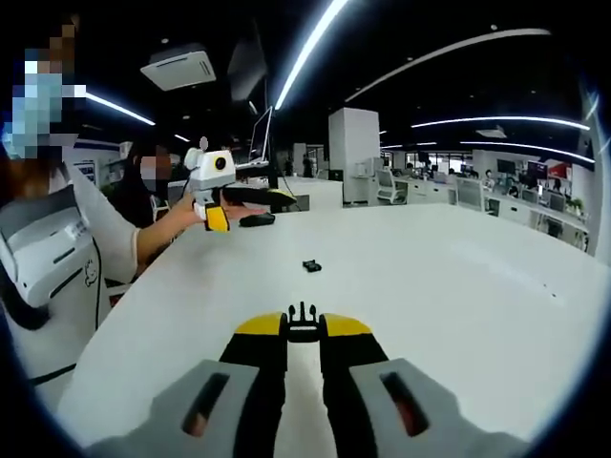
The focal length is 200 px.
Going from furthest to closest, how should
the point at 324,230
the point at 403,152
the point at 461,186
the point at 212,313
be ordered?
1. the point at 403,152
2. the point at 461,186
3. the point at 324,230
4. the point at 212,313

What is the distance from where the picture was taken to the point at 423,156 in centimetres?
464.9

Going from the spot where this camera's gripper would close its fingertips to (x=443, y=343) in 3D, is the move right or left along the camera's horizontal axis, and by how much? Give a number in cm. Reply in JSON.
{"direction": "right", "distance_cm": 11.6}

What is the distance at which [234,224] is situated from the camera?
1.872ft

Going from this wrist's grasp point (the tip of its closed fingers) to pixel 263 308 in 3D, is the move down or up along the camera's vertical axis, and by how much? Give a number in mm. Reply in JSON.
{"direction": "down", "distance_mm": 36}

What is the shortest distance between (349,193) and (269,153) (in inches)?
166.75

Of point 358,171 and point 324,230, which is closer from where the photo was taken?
point 324,230

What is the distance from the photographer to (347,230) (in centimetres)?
48.2

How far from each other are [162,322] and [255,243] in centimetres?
26.4

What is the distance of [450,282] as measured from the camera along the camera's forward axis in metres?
0.223

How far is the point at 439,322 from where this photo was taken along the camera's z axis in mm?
159

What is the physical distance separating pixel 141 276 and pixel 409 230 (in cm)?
58.4

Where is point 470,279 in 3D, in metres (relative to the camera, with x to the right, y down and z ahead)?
(0.246, 0.078, 0.219)

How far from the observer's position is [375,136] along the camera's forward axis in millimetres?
4736

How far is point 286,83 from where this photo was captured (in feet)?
10.320

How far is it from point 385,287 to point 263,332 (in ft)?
0.638

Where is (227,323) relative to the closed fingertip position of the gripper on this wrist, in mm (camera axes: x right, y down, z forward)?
(-92, 45, 53)

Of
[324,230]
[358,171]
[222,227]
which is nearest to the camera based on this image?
[222,227]

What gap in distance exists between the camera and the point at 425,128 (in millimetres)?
4595

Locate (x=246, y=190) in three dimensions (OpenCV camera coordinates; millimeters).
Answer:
(-106, -66, 347)

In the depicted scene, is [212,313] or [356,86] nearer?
[212,313]

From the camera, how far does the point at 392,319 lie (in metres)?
0.178

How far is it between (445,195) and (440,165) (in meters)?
3.466

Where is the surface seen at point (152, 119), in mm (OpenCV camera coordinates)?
(-3805, -2668, 3361)

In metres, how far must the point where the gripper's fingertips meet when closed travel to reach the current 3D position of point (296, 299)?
0.106

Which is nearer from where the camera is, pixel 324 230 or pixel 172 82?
pixel 324 230

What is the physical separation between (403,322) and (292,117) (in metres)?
5.966
